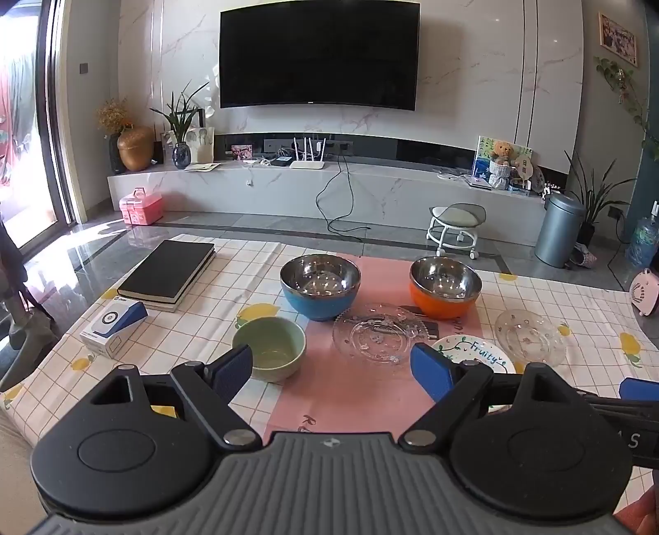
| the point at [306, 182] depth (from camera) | 173 cm |
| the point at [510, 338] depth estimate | 46 cm |
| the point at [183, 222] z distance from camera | 181 cm |
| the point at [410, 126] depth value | 168 cm |
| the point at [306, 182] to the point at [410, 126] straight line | 72 cm |
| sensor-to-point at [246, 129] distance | 184 cm |
